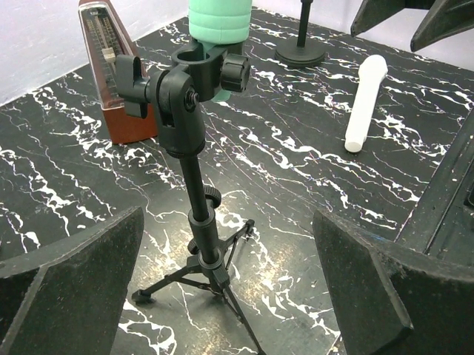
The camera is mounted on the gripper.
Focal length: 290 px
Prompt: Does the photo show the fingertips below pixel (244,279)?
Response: No

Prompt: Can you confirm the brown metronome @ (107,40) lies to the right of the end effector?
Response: No

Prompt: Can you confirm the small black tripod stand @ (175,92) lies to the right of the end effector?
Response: No

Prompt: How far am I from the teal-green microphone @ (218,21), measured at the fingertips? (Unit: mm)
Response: Around 95 mm

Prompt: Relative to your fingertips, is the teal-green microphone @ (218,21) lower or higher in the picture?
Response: Higher

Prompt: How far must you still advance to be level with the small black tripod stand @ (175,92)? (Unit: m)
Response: Around 0.020 m

